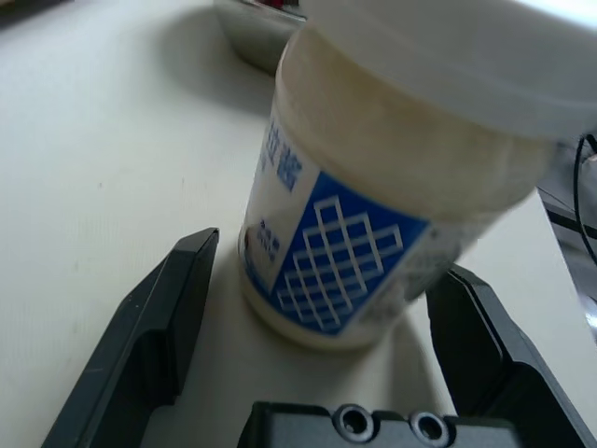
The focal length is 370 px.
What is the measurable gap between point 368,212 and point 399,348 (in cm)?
6.3

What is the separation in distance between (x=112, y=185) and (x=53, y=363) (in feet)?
0.200

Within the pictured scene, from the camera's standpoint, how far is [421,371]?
4.20 inches

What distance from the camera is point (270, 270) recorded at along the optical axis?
0.287 feet

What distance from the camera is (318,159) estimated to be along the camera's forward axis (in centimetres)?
6.4

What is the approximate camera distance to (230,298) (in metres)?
0.106

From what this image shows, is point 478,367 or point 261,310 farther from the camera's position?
point 261,310

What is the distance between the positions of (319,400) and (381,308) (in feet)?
0.104

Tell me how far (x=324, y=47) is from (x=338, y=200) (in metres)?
0.026

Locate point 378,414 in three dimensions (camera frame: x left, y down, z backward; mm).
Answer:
(-13, 32, -61)

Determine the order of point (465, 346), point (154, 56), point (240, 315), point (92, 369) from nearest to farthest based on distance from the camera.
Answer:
1. point (92, 369)
2. point (465, 346)
3. point (240, 315)
4. point (154, 56)

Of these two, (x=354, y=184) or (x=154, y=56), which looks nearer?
(x=354, y=184)

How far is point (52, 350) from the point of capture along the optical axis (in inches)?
3.53

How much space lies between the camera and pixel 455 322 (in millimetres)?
86

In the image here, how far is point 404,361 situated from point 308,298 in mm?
43

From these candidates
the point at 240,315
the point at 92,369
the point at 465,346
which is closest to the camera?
the point at 92,369

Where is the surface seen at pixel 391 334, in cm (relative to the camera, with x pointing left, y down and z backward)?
(-2.8, 3.3, -11.2)

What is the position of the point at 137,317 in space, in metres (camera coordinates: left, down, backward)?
(0.030, 0.017, -0.068)

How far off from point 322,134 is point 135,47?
0.557 feet

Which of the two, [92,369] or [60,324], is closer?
[92,369]

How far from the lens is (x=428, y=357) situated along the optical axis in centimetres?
11.0

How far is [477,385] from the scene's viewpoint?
0.078 m

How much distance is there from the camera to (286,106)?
65 mm
